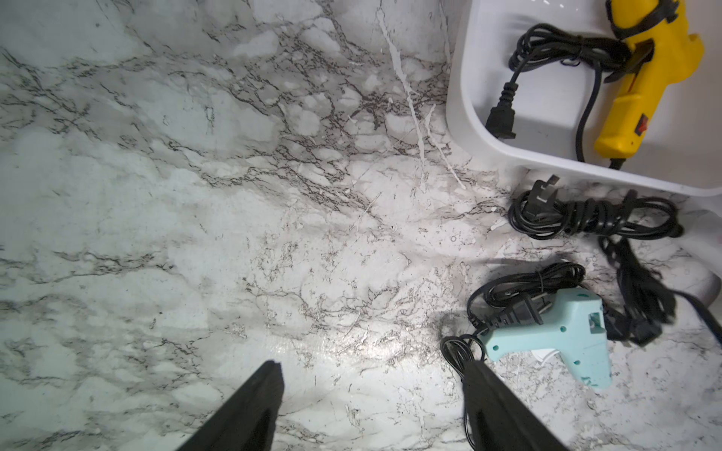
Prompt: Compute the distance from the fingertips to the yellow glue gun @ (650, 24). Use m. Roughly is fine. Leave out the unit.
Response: 0.31

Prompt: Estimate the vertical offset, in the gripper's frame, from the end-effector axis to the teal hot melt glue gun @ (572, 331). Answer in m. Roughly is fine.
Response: down by 0.09

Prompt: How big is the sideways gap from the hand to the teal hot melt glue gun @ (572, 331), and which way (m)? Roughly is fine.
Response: right by 0.18

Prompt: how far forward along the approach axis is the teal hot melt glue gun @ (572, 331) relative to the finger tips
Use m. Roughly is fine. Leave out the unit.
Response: 0.10

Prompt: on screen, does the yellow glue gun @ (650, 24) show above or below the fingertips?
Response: above

